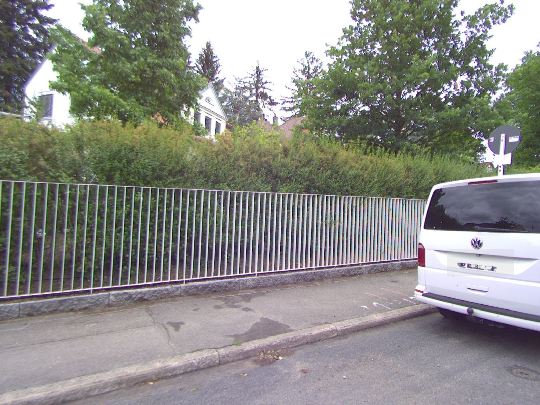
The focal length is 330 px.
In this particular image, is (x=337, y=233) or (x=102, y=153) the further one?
(x=337, y=233)

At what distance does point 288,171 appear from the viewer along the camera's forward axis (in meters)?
6.64

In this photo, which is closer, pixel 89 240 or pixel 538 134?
pixel 89 240

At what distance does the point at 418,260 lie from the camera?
4.69 metres

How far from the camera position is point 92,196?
4.69m

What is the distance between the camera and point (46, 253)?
4893mm

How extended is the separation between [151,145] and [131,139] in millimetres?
318

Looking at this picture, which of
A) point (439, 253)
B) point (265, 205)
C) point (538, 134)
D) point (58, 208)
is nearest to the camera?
point (439, 253)

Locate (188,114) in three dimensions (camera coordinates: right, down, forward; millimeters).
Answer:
(-1461, -1526, 5999)

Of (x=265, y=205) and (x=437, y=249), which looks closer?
(x=437, y=249)

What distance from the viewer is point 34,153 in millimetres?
4518

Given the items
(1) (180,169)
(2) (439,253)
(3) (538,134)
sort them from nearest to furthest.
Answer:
1. (2) (439,253)
2. (1) (180,169)
3. (3) (538,134)

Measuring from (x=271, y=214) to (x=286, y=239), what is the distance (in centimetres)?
57

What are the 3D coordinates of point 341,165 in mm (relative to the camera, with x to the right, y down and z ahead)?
(1567, -767, 7272)

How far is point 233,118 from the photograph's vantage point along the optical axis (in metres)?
6.35

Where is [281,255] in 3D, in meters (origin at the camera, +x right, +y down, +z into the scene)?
(0.22, 0.98, 6.34)

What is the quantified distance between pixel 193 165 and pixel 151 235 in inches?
51.7

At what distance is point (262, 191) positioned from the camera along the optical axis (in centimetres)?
615

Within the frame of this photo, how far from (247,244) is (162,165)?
1.96 m

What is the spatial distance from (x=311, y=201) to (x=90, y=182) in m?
4.09

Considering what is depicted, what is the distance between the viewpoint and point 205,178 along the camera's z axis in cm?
590

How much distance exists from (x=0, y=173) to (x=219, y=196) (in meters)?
3.02

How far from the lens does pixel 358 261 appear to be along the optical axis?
23.9ft
